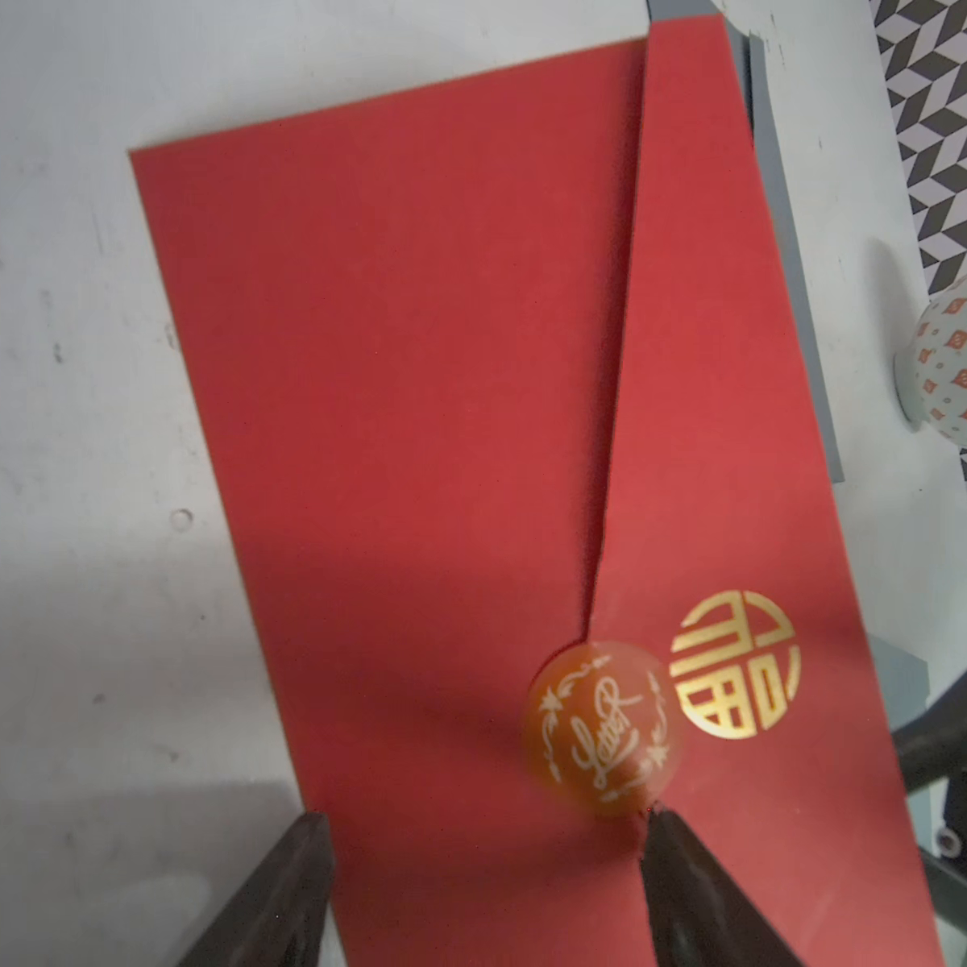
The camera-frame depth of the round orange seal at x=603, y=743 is 0.10 meters.
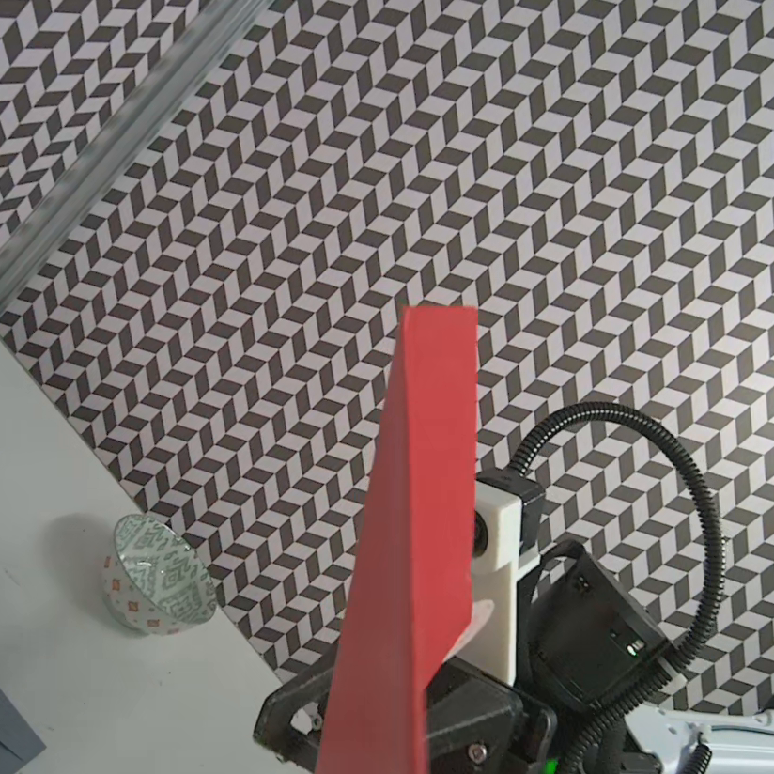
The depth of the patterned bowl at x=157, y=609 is 0.54 meters.
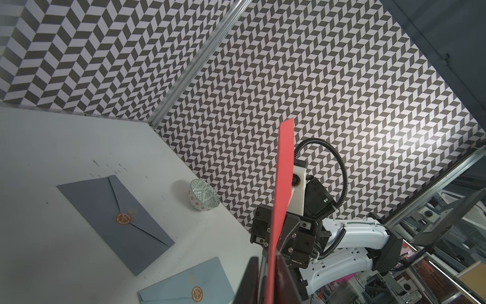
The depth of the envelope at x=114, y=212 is 0.37 meters.
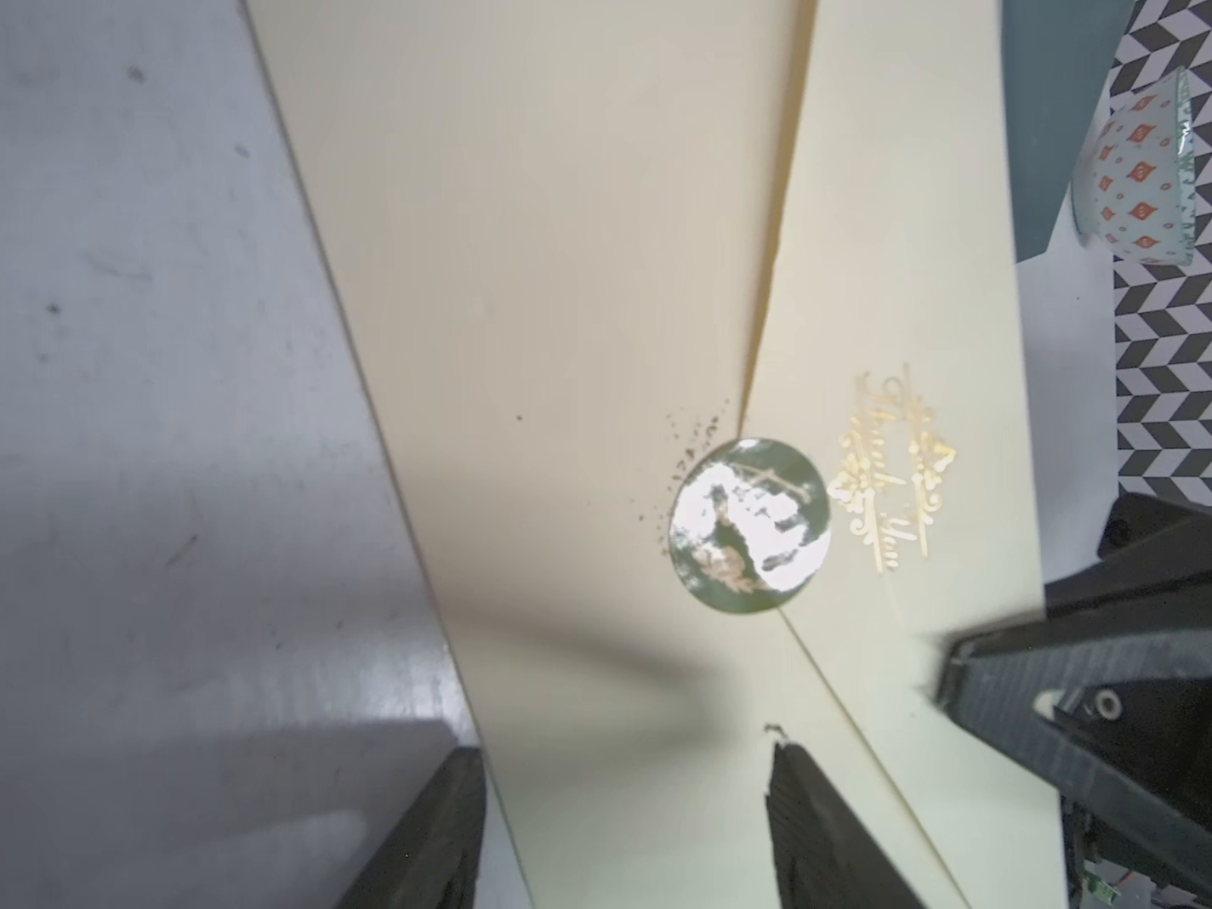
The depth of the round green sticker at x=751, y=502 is 0.10 meters.
